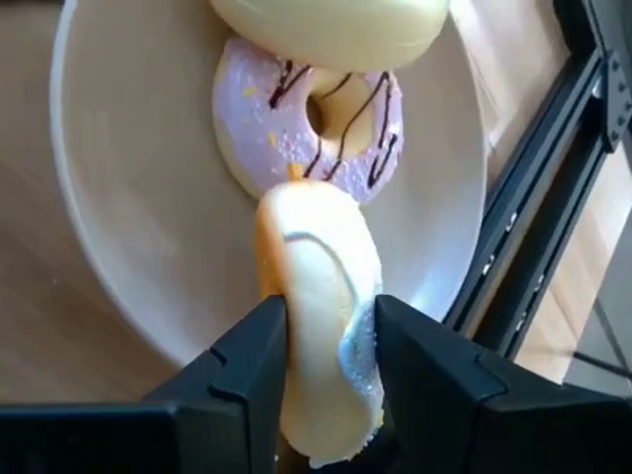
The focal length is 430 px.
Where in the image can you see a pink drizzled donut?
[308, 119]

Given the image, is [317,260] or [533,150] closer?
[317,260]

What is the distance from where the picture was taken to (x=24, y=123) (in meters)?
0.128

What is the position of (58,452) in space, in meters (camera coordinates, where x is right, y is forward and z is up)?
(-0.022, 0.034, -0.018)

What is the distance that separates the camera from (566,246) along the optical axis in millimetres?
327

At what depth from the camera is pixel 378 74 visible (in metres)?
0.159

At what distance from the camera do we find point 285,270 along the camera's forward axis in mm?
104

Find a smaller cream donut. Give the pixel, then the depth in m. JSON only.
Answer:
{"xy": [315, 285], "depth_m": 0.102}

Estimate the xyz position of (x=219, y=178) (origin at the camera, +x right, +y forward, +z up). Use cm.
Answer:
(-3.7, 16.1, 2.2)

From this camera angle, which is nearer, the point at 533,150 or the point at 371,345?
the point at 371,345

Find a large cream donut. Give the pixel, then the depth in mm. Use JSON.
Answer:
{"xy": [327, 20], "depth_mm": 123}

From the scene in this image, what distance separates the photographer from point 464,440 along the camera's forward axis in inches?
2.46

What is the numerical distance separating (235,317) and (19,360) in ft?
0.236

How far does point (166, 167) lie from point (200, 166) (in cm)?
1.3

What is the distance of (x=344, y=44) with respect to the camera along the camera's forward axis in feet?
0.416

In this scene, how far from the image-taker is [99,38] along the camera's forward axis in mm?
131

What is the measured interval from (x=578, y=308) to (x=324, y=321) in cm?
31.2

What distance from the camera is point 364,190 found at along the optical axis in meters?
0.162

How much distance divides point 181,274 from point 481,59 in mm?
242

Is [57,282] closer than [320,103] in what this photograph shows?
Yes
